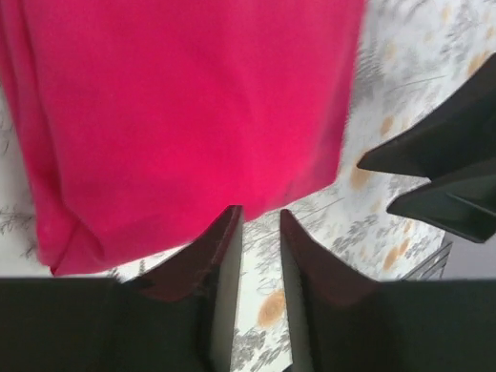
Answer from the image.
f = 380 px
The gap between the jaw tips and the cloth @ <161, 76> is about 9.2 cm.
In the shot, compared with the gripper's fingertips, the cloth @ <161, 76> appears higher.
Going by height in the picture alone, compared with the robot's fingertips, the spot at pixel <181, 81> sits higher.
